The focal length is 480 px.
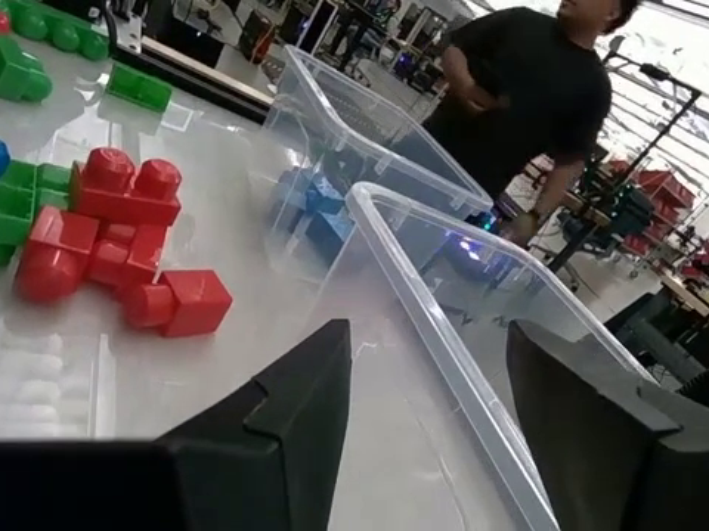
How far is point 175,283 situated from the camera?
0.310 meters

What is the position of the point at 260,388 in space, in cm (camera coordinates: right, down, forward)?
(-1.4, 1.8, 7.1)

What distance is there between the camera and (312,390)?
71 millimetres

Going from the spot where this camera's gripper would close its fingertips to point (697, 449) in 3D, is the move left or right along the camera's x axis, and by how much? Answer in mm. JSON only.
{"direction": "right", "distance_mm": 22}

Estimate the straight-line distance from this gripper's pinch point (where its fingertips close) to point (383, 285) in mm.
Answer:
131

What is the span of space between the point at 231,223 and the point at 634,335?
9.451 ft

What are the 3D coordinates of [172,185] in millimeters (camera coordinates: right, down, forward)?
(-126, -56, 339)

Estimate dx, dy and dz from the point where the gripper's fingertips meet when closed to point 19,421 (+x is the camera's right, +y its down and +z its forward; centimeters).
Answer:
(-17.1, 5.3, 11.8)

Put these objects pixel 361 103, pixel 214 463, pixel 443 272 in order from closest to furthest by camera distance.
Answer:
1. pixel 214 463
2. pixel 443 272
3. pixel 361 103

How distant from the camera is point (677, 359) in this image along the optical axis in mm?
2524

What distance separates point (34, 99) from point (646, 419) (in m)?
0.534

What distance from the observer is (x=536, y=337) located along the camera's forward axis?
91 millimetres

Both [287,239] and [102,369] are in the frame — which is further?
[287,239]

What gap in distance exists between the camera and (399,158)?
1.227ft

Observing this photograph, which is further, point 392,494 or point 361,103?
point 361,103

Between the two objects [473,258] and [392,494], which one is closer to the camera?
[392,494]

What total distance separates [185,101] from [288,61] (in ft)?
0.751

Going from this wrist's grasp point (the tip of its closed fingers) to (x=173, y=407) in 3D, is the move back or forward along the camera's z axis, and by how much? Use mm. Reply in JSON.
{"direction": "forward", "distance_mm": 166}

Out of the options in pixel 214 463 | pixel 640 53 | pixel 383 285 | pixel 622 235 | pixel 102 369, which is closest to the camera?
pixel 214 463

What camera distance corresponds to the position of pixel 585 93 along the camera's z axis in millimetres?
1243

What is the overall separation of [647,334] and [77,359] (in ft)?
9.828

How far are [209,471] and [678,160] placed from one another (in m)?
5.036

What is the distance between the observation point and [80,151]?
430 mm

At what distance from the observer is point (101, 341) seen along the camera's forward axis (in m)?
0.285

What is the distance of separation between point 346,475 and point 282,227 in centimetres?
23.3

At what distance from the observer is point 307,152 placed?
1.360ft

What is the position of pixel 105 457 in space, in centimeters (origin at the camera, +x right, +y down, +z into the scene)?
(-1.8, 1.4, 3.5)
